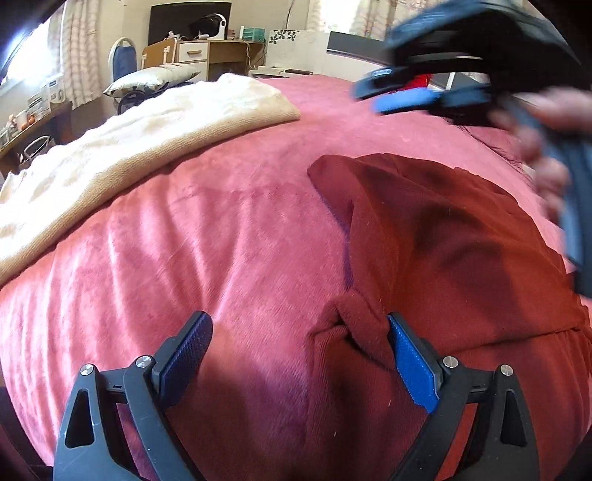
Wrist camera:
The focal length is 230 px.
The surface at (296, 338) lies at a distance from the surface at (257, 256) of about 5.6 centimetres.
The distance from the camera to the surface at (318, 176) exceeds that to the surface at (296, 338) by 8.6 centimetres.
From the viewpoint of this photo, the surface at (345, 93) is 63.4 centimetres away.
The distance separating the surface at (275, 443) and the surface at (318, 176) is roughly 19.4 centimetres.
